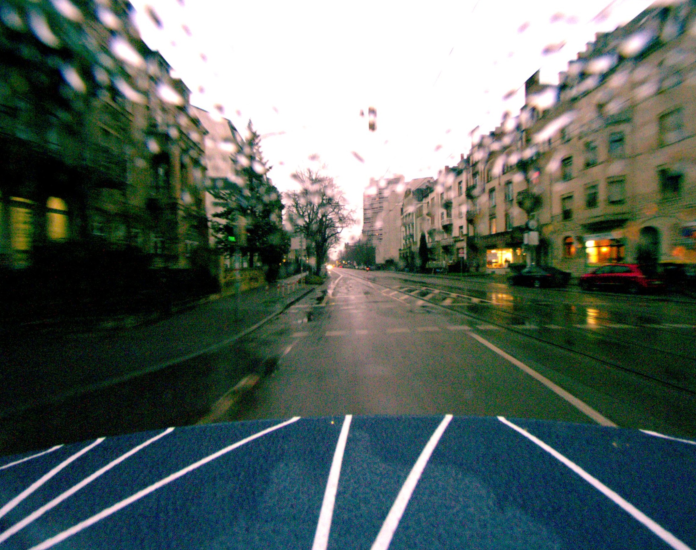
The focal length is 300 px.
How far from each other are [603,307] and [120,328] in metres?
15.0

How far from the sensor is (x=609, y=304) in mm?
11668

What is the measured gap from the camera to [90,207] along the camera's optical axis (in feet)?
36.8

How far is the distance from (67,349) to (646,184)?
97.1 feet

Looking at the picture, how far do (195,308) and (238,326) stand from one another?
3501mm

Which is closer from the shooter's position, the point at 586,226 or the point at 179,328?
the point at 179,328

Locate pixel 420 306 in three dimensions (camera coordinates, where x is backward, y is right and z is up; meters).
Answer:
(-11.14, 2.70, -1.18)

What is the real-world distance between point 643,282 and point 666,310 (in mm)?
5663

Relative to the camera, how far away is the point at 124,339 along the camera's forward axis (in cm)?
688

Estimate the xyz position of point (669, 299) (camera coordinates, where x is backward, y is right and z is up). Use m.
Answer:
(-13.36, 14.54, -1.07)

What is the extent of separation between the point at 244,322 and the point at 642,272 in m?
19.4

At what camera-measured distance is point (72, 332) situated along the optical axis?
22.2ft

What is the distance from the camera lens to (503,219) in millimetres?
35134

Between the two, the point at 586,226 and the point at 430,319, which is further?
the point at 586,226

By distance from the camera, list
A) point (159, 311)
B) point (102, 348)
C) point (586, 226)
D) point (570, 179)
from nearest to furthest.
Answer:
point (102, 348) < point (159, 311) < point (586, 226) < point (570, 179)

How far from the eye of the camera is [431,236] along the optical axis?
192ft

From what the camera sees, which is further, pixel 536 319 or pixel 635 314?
pixel 536 319

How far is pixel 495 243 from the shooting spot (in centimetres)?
3723

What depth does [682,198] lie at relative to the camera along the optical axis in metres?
17.3

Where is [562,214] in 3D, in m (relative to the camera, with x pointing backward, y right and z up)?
(-26.30, 19.26, 5.46)

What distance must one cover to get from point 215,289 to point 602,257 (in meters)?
27.1

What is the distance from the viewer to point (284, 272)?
34.7 metres

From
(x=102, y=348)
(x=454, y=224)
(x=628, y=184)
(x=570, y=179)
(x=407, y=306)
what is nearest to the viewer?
(x=102, y=348)
